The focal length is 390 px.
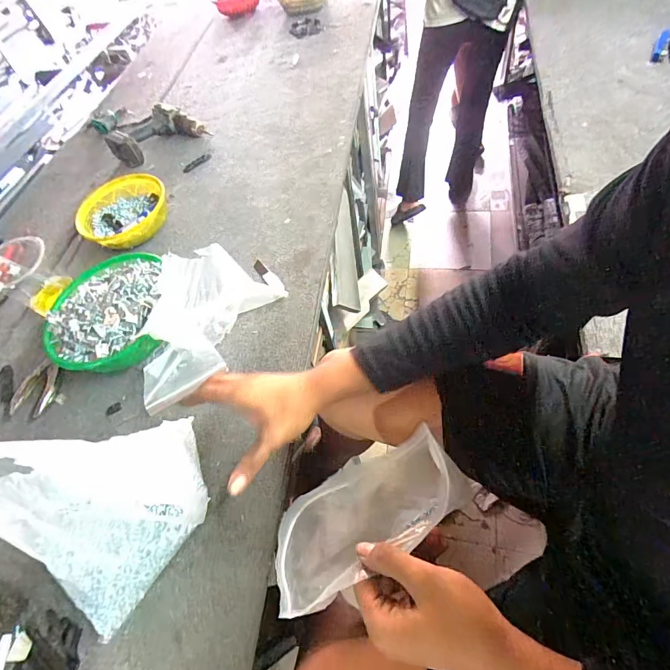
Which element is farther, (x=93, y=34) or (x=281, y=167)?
(x=93, y=34)

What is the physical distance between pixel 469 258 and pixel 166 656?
2.099 meters

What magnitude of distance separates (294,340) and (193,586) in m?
0.364

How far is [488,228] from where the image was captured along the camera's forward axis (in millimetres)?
2138

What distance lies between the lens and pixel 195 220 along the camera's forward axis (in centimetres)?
84.6

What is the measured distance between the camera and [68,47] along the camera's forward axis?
1.734 metres

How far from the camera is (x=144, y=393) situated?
61.9 cm

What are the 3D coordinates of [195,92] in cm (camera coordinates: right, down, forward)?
(-38.7, -67.3, 107.2)

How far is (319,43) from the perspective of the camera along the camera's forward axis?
1.093 metres

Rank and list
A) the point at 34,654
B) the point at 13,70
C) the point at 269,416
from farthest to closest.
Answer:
the point at 13,70 > the point at 34,654 > the point at 269,416

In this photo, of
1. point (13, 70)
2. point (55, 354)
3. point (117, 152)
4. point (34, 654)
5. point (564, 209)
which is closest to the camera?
point (34, 654)

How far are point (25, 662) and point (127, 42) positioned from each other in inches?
85.97

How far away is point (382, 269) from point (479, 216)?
0.707 m

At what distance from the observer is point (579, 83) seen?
104.9 centimetres

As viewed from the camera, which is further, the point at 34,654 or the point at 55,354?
the point at 55,354

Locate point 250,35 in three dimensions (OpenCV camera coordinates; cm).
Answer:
(-25.4, -90.2, 116.1)

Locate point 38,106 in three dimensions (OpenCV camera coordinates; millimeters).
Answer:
(-1309, -1008, 1705)

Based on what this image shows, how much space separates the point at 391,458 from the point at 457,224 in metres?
2.030

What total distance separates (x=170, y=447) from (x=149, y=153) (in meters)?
0.782

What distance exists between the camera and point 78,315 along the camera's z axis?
0.622m

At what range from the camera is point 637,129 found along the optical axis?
37.77 inches

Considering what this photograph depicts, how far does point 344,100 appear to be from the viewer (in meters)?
0.996

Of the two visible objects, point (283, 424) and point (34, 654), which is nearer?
point (283, 424)
